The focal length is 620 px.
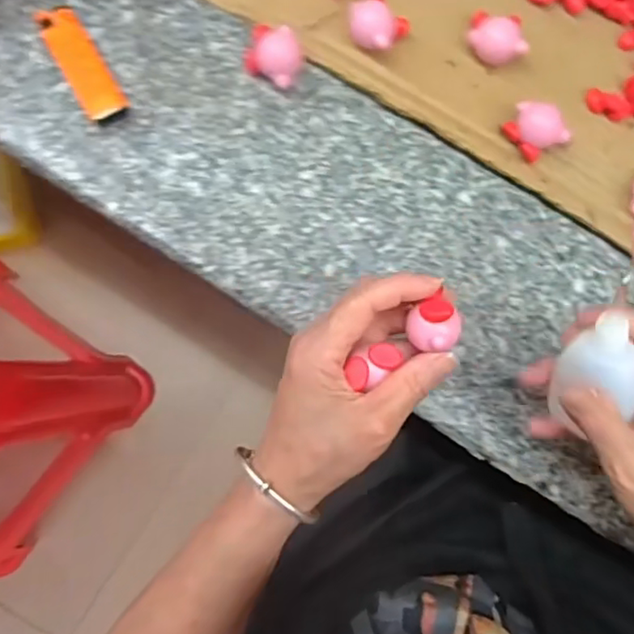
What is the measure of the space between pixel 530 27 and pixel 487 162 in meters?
0.104

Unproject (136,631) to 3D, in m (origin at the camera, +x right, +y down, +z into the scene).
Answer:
(-0.091, 0.162, 0.341)

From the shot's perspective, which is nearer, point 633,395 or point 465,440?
point 633,395

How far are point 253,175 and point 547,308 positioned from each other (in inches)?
8.33

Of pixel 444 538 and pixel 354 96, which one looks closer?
pixel 354 96

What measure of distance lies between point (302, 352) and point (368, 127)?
7.03 inches

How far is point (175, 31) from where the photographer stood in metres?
0.409

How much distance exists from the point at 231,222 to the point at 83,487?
0.917m

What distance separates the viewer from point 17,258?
1084 mm

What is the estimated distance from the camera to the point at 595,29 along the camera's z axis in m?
0.400

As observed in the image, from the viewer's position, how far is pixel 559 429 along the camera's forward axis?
33.3cm

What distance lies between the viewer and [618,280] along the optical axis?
0.393 metres

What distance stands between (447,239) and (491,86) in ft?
0.343

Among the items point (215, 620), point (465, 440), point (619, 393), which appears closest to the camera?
point (619, 393)

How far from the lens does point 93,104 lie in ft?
1.290

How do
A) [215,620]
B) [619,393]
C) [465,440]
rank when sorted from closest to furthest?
1. [619,393]
2. [215,620]
3. [465,440]

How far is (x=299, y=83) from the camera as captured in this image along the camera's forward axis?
0.403 m

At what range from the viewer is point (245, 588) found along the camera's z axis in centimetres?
32.8

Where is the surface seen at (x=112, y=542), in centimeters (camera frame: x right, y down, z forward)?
(-35.8, 40.1, 117.2)

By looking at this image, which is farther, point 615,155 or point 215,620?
point 615,155

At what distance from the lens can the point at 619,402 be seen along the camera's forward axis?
0.292 meters

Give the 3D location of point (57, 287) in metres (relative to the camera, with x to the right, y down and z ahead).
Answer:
(-0.445, -0.055, 1.122)

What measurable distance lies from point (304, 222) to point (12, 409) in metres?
0.538
